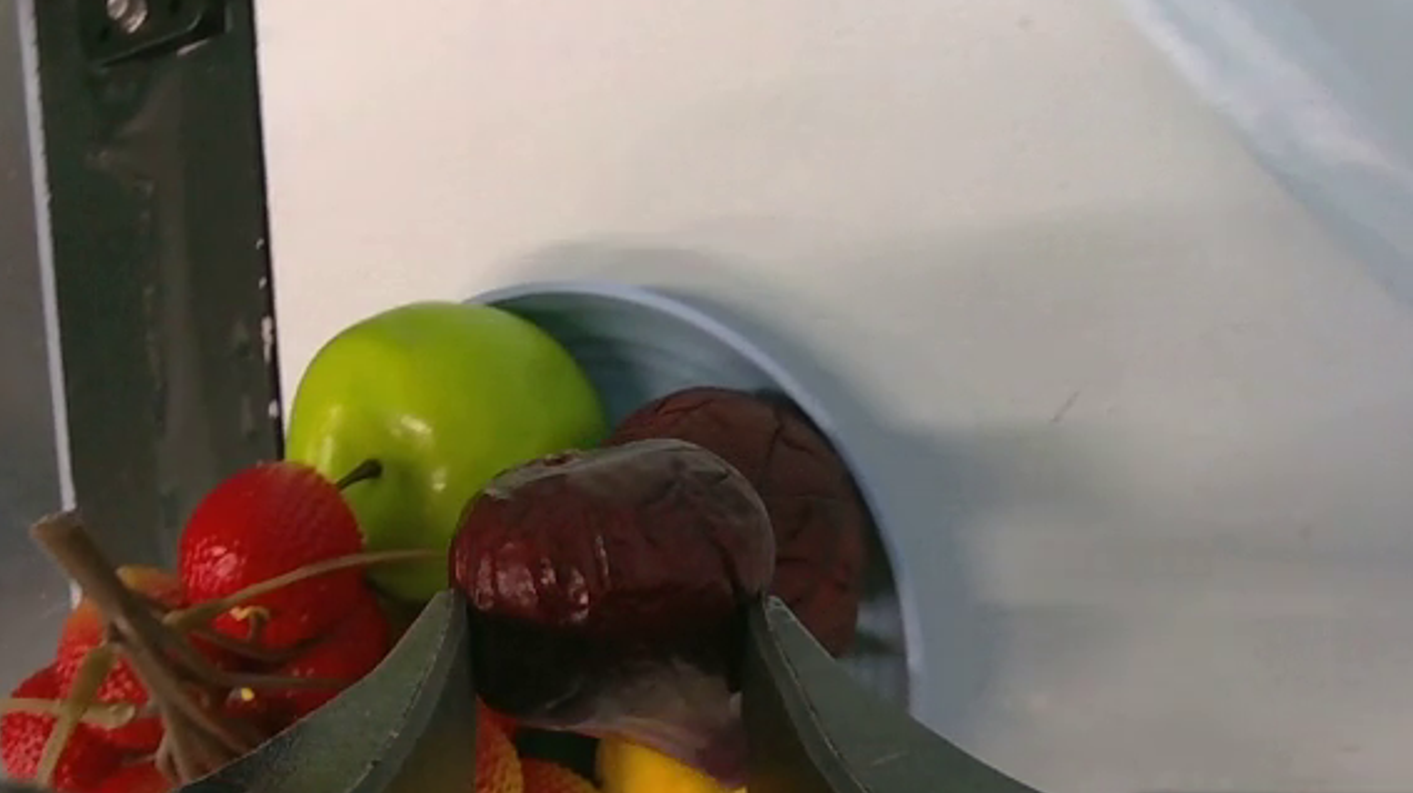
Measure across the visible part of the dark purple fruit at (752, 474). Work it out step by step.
True size ≈ 5.8 cm
Edge pixels: (669, 396), (862, 577)
Size in the image = √((862 − 669)² + (577 − 396)²) = 265 px
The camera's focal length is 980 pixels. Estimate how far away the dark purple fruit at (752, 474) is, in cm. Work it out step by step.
Depth = focal length × true size / size in the image = 980 × 5.8 / 265 = 21.4 cm
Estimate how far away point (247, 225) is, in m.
0.34
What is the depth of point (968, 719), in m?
0.24
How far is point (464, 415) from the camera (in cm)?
22.5
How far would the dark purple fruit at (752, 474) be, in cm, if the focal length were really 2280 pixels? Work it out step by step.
Depth = focal length × true size / size in the image = 2280 × 5.8 / 265 = 49.9 cm
